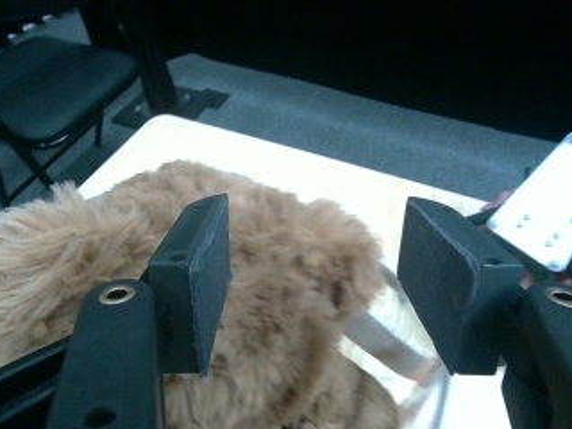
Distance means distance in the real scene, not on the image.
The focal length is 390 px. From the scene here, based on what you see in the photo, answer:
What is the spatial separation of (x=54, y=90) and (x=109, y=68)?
0.454ft

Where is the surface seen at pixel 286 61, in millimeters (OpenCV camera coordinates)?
(3, -606, 1538)

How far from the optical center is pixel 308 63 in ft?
4.93

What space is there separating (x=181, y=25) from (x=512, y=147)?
1.37 meters

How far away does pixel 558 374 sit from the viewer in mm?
56

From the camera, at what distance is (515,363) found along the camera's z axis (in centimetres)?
7.1

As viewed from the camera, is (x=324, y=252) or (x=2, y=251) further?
(x=324, y=252)

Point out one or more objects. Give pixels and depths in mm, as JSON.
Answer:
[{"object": "shaggy brown plush toy", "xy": [295, 260], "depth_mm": 130}]

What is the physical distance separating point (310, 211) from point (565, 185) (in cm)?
21.1

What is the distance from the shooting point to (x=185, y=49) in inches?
66.04

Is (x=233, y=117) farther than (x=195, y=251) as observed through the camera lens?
Yes

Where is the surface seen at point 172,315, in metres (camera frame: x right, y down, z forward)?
(-0.022, 0.019, 0.073)

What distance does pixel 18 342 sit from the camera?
0.354 ft

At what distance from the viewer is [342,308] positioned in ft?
0.49

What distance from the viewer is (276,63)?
1572 millimetres

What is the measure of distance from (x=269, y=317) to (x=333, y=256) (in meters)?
0.03

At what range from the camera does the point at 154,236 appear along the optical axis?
11.4cm

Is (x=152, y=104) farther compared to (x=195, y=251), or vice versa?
(x=152, y=104)
